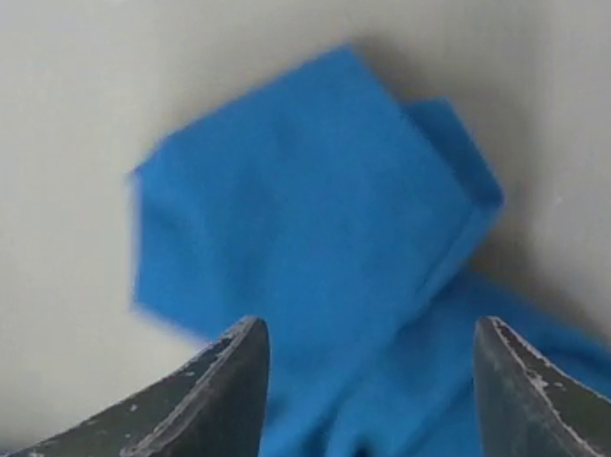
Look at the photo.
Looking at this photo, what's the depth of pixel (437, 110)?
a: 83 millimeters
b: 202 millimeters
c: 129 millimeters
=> b: 202 millimeters
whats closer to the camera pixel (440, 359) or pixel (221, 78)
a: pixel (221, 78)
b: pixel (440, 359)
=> b: pixel (440, 359)
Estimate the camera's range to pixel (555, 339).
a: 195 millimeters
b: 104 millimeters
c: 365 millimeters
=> a: 195 millimeters
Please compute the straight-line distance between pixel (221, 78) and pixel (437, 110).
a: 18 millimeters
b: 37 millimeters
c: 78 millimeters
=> c: 78 millimeters
